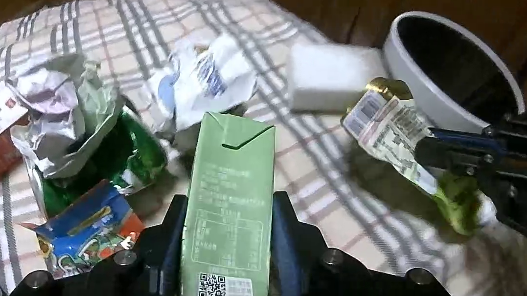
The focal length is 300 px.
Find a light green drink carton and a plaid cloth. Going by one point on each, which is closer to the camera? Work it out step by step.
Light green drink carton: pixel (229, 195), depth: about 11.2 cm
Plaid cloth: pixel (290, 156), depth: about 19.7 cm
Comparison: 11.2 < 19.7
Closer to the camera: light green drink carton
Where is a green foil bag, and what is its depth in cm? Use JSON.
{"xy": [124, 156], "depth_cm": 14.6}
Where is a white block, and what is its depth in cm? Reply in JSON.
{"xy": [330, 77], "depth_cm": 20.8}
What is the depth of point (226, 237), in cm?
10.1
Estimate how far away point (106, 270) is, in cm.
7.4
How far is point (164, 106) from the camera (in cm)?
13.4
